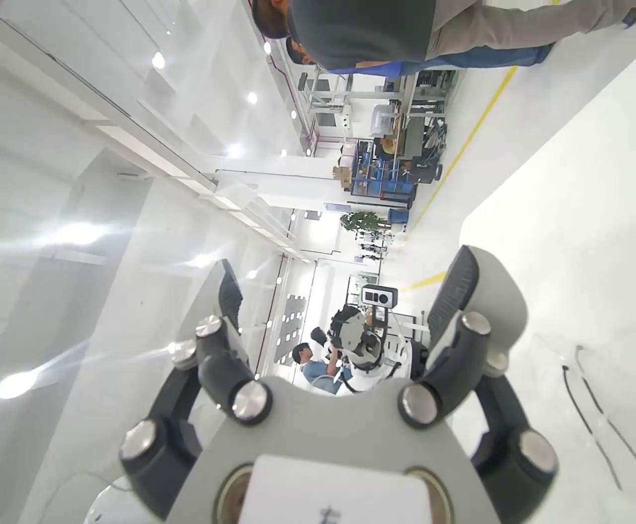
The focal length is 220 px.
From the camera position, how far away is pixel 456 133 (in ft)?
10.369

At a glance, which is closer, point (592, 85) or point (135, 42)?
point (592, 85)

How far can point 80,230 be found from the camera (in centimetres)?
320.8

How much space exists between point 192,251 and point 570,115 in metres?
5.749

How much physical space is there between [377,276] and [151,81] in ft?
22.063

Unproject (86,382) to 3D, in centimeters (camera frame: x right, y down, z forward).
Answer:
(-362.1, 199.1, 317.6)

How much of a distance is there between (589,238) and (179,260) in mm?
5533

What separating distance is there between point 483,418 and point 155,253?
5.236 metres

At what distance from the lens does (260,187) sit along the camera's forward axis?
550.4cm

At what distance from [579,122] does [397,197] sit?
5.647m

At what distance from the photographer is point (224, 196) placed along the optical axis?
5183 millimetres

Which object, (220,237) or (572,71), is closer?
(572,71)

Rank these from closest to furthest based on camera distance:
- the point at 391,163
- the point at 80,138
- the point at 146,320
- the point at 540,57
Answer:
the point at 540,57 < the point at 80,138 < the point at 146,320 < the point at 391,163

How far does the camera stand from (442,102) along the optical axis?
386.7cm

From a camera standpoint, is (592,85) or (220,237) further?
(220,237)

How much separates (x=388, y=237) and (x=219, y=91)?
538.8cm

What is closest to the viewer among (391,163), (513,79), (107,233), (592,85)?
(592,85)

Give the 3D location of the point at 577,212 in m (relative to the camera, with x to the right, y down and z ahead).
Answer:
(0.298, -0.041, 0.275)

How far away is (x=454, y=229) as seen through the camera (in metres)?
2.658

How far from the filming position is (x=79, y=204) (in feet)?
10.421

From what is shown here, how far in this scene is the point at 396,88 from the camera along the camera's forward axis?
3762mm

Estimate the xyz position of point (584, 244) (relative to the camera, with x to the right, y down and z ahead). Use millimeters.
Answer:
(287, 0, 257)

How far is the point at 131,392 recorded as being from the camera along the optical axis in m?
3.705
